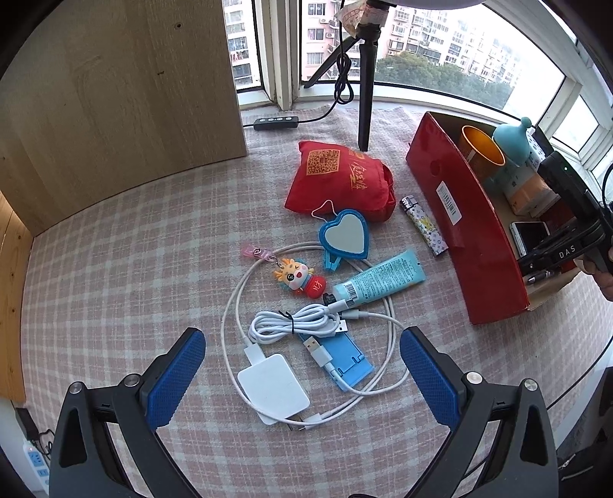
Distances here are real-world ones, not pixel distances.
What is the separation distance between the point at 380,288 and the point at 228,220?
0.597ft

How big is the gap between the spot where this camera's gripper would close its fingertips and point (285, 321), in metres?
0.075

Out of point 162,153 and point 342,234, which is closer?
point 342,234

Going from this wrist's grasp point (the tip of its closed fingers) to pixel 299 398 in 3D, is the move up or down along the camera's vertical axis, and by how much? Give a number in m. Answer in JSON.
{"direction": "down", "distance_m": 0.081}

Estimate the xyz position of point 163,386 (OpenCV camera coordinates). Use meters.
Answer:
(-0.050, 0.046, 0.065)

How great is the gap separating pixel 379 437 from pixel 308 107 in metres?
0.480

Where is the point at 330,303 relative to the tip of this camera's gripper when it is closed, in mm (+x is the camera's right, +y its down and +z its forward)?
(24, 4, 74)

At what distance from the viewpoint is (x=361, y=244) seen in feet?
0.740

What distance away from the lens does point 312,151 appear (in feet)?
0.819

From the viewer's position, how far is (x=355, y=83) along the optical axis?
35.5cm

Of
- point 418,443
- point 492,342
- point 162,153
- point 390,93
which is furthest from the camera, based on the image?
point 390,93

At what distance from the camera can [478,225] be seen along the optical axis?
186mm

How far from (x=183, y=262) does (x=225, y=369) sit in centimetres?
12.6

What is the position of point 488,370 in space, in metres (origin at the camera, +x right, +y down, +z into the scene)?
(0.218, 0.130, 0.190)

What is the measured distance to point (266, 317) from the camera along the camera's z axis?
20.6 centimetres

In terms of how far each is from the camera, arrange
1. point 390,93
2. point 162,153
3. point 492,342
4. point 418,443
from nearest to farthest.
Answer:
1. point 418,443
2. point 492,342
3. point 162,153
4. point 390,93

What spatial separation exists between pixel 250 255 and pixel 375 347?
15.7 centimetres

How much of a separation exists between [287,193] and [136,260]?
21.0 centimetres

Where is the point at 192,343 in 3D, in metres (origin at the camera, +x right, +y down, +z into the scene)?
(-0.050, 0.038, 0.094)

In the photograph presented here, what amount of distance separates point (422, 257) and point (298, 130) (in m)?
0.256

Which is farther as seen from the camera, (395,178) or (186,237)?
(395,178)

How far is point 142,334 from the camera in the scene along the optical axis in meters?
0.208

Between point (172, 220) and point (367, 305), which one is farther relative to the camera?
point (172, 220)

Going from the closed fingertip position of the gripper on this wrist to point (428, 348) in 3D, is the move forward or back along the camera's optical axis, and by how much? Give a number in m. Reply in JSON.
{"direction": "back", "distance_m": 0.047}

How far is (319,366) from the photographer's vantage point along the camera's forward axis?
202 millimetres

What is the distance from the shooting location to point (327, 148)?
24.8 cm

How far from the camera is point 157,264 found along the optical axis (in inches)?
9.46
